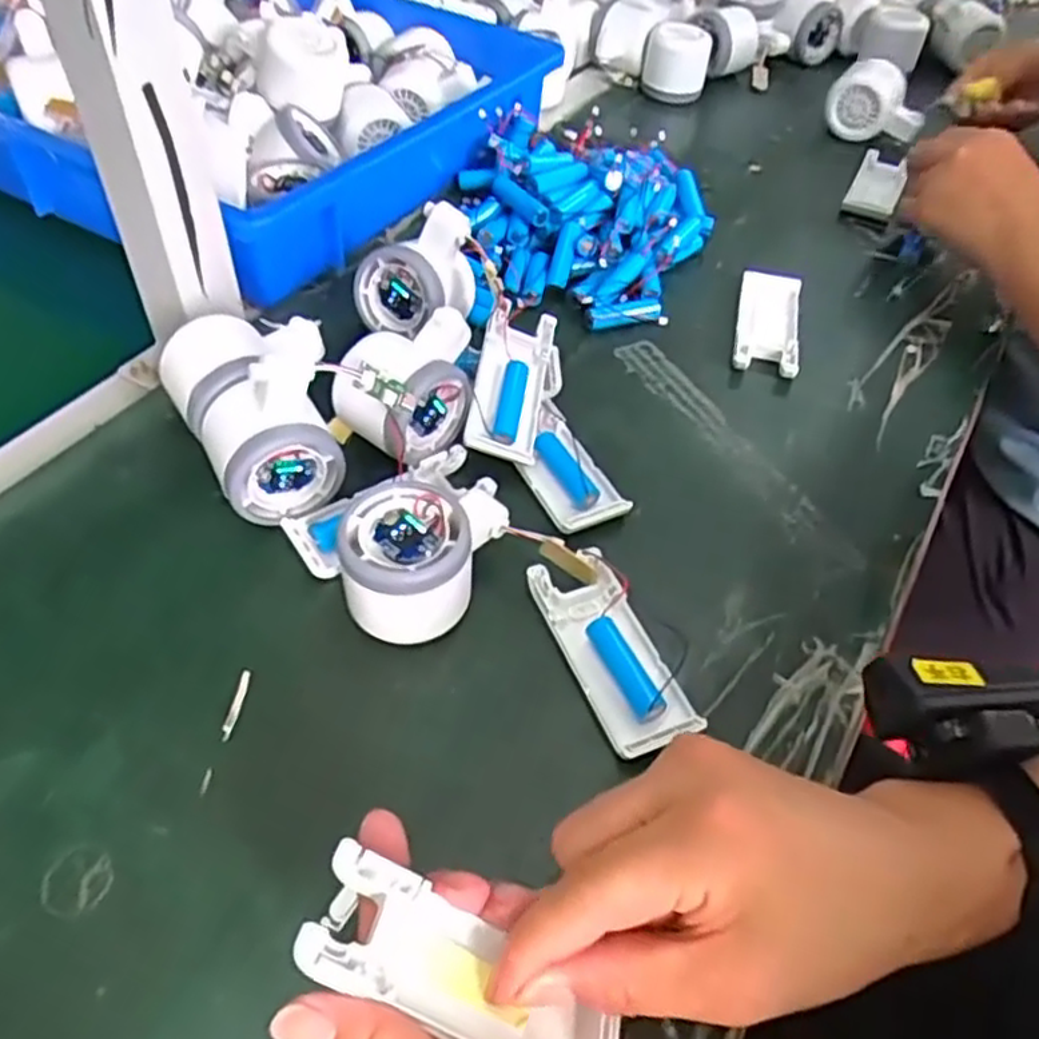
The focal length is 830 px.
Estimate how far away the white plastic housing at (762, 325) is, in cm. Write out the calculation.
Opposite edges: (793, 276), (781, 377)
True span ≈ 6.6 cm
Apparent span = sqrt((793 - 781)^2 + (377 - 276)^2) = 102 px
Depth = focal length * true span / apparent span = 830 * 6.6 / 102 = 53.7 cm
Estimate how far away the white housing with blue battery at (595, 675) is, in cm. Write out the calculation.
Opposite edges: (538, 563), (643, 756)
True span ≈ 9.8 cm
Apparent span = sqrt((643 - 538)^2 + (756 - 563)^2) = 220 px
Depth = focal length * true span / apparent span = 830 * 9.8 / 220 = 37.0 cm
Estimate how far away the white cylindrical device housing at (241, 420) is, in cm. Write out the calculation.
Opposite edges: (251, 324), (253, 524)
True span ≈ 10.2 cm
Apparent span = sqrt((253 - 251)^2 + (524 - 324)^2) = 200 px
Depth = focal length * true span / apparent span = 830 * 10.2 / 200 = 42.3 cm
